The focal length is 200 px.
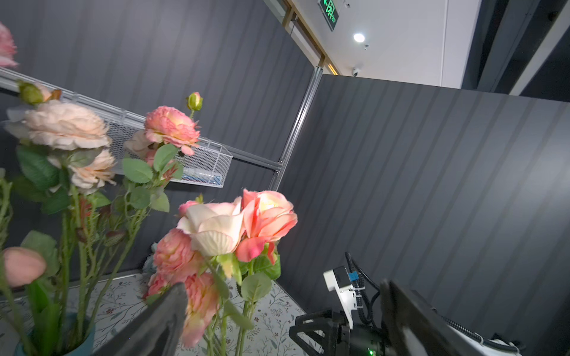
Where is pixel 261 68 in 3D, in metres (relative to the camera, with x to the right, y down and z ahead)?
(-0.089, -0.389, 0.757)

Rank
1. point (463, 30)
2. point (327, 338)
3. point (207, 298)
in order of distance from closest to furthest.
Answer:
point (207, 298), point (327, 338), point (463, 30)

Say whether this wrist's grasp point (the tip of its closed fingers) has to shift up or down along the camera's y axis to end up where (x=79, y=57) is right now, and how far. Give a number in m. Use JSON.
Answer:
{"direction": "up", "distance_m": 0.293}

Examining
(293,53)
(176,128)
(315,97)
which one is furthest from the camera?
(315,97)

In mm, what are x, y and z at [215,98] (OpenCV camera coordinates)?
(-234, -250, 672)

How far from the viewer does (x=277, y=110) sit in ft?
2.917

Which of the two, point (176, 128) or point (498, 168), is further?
point (498, 168)

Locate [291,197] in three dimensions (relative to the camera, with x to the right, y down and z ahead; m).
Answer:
(0.033, 0.090, 0.993)

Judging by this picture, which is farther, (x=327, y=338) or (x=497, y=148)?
(x=497, y=148)

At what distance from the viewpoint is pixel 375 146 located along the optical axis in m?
0.787

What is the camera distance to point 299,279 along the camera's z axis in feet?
2.980

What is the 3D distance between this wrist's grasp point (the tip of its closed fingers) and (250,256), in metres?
0.120

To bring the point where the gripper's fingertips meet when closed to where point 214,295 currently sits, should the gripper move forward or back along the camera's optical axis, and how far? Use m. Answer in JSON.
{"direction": "forward", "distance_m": 0.135}

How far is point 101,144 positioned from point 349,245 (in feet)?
2.584

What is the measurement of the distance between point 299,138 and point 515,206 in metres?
0.772

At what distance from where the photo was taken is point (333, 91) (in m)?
0.928

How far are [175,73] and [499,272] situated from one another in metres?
1.042

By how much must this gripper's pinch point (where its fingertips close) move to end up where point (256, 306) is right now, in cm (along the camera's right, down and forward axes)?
(-10.4, 39.1, 64.5)

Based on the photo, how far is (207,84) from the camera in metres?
0.637

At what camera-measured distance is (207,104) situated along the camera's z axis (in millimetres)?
658

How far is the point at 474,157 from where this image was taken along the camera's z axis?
61.2 centimetres

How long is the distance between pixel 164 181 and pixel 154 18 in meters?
0.425

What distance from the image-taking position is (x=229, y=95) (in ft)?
2.312

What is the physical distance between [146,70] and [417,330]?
2.220 ft

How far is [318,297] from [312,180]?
0.469m

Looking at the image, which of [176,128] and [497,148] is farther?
[497,148]

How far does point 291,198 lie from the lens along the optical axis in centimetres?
99.5
